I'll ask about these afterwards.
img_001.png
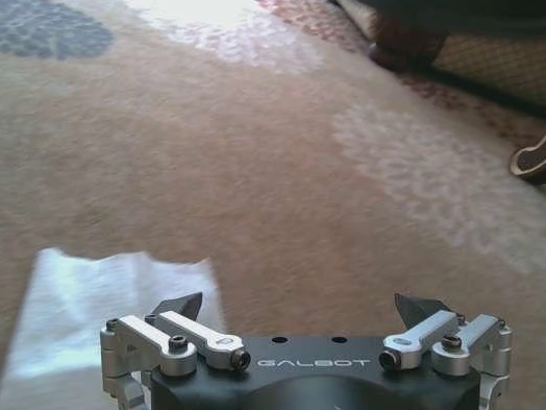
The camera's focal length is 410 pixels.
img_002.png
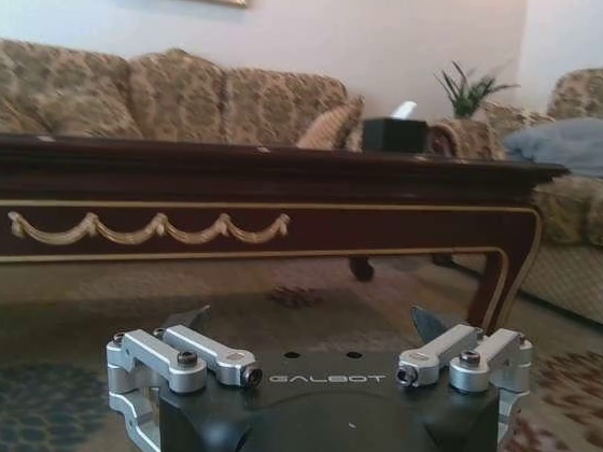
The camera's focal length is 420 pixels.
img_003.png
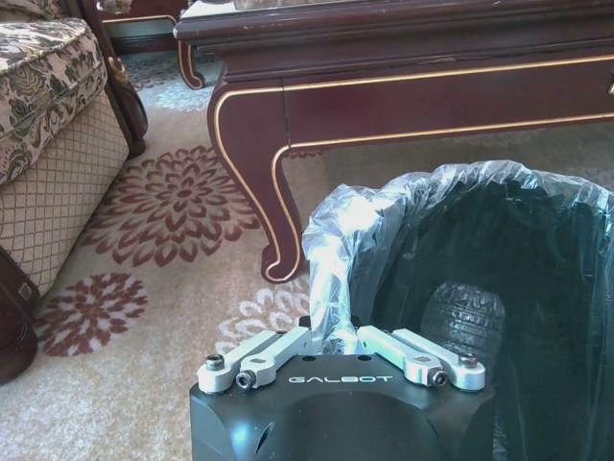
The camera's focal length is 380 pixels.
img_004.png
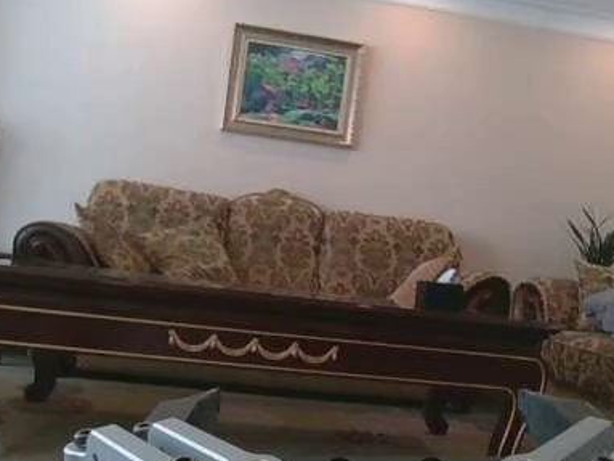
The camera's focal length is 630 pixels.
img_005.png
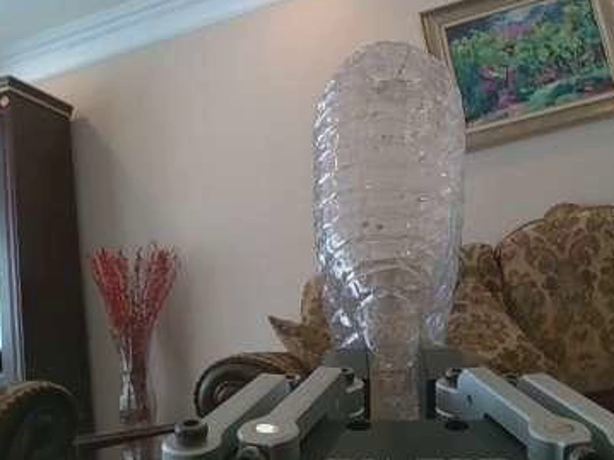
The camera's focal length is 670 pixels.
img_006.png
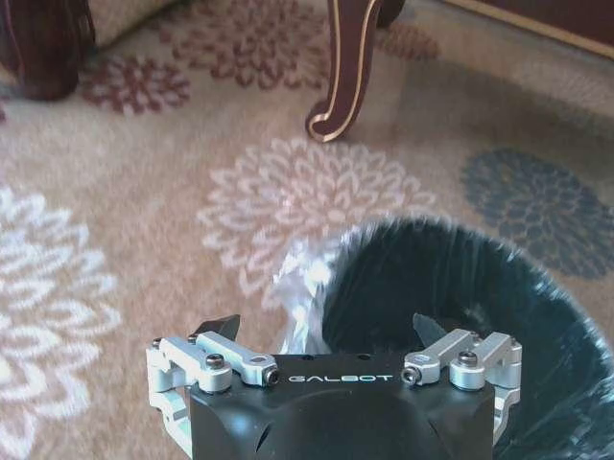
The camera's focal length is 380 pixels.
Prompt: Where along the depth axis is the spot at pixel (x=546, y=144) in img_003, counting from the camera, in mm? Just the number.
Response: 1183

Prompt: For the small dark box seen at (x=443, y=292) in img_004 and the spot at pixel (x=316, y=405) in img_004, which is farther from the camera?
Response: spot at pixel (x=316, y=405) in img_004

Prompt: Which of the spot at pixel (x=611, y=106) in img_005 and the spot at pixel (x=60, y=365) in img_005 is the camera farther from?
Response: spot at pixel (x=60, y=365) in img_005

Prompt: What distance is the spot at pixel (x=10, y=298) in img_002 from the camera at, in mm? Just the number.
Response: 1293

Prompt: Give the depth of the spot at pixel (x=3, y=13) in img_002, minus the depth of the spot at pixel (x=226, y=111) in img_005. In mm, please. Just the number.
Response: -886

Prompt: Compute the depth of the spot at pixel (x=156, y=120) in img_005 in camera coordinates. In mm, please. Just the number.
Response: 3306

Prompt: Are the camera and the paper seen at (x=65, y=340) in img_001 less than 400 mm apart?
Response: Yes.

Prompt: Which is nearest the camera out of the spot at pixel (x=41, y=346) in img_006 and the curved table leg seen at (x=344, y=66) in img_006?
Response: spot at pixel (x=41, y=346) in img_006

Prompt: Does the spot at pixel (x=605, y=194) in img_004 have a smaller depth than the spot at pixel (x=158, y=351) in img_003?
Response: No.

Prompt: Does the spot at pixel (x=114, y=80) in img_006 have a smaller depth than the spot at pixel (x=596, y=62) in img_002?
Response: Yes.

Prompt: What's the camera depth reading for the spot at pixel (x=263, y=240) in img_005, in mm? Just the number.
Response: 2998

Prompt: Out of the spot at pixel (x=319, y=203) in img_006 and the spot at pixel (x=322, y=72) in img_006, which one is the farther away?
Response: spot at pixel (x=322, y=72) in img_006

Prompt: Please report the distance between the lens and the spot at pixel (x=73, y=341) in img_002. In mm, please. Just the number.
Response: 1060

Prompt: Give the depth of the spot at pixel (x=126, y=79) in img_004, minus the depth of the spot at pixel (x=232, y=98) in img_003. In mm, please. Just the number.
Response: 3291

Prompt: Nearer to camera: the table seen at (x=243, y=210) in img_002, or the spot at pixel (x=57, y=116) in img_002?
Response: table seen at (x=243, y=210) in img_002

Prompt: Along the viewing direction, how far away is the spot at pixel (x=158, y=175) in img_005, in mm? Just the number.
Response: 3247

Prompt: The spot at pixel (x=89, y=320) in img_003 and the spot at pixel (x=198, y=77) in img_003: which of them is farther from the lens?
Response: spot at pixel (x=198, y=77) in img_003

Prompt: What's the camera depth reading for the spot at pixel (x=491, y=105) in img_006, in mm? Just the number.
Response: 1072

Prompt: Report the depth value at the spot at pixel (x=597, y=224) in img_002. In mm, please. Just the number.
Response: 1249

